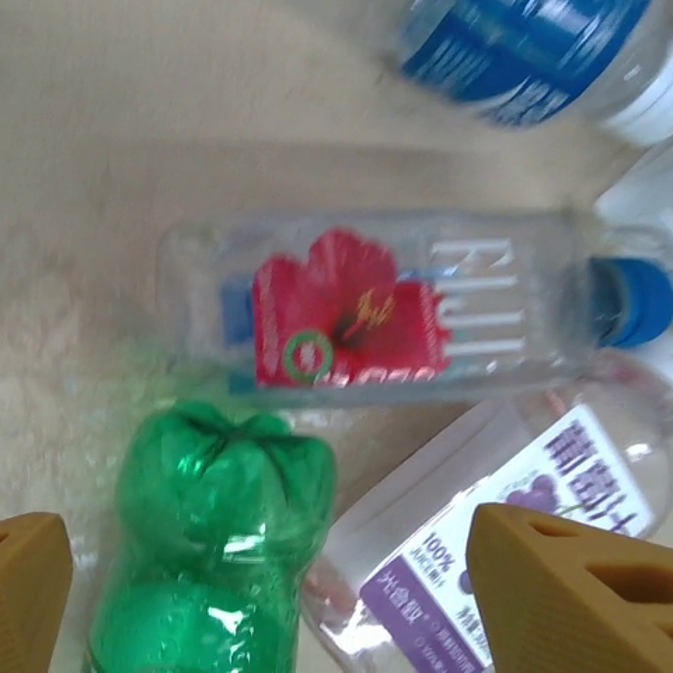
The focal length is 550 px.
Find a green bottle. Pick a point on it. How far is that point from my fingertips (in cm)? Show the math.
Where the fingertips would meet: at (264, 532), depth ≈ 9.4 cm
Green bottle: at (212, 505), depth ≈ 14.1 cm
Ahead = object depth - fingertip depth = 14.1 - 9.4 = 4.7 cm
Right of the fingertips ≈ -1.3 cm
Down from the fingertips ≈ 1.0 cm
Straight-line distance = sqrt(ahead^2 + right^2 + down^2) = sqrt(4.7^2 + (-1.3)^2 + 1.0^2) = 5.0 cm
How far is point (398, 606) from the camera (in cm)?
16.3
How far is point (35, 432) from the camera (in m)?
0.18
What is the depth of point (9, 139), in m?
0.17
